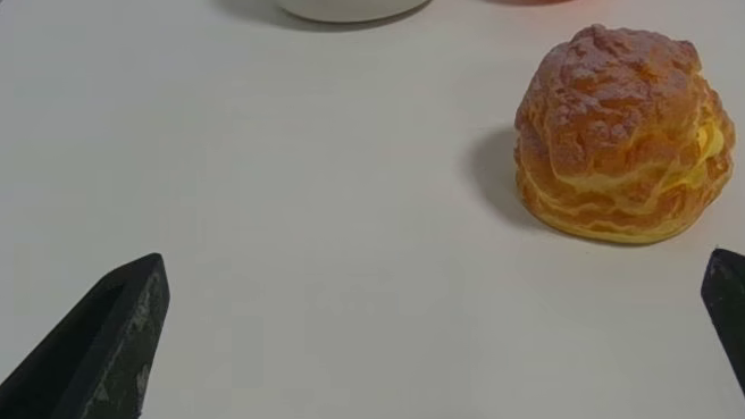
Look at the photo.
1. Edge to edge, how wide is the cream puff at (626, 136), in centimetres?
7.2 cm.
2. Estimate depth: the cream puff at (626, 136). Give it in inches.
8.8 in.
